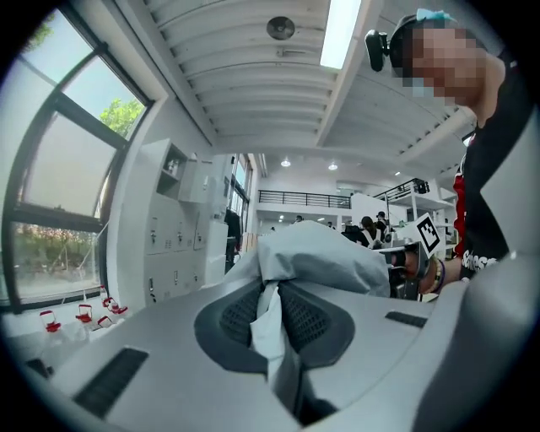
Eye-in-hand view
Input: How far does pixel (x=175, y=111) lie from the point of view of this shot?
Output: 1.21 m
Input: How far does the camera sit from pixel (x=293, y=171)?
Output: 5.17 m
Input: Pixel (x=175, y=111) from pixel (x=270, y=126), distance?
Output: 1.59 m
Input: Of pixel (x=292, y=176) and pixel (x=348, y=139), which is a longer way from the camera?
Output: pixel (x=292, y=176)
